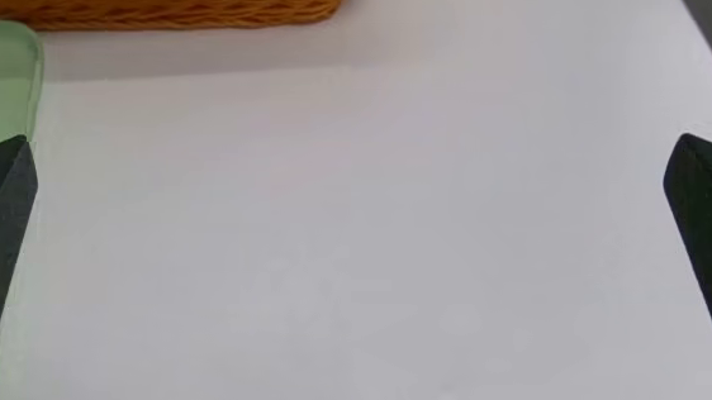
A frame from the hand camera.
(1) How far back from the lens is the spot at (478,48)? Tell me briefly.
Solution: Approximately 497 mm.
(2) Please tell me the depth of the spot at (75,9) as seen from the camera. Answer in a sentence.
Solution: Its depth is about 464 mm.
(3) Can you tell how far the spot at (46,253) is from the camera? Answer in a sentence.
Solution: That's 381 mm.
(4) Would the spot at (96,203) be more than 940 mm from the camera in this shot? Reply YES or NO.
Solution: NO.
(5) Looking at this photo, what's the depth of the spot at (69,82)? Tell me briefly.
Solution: About 452 mm.
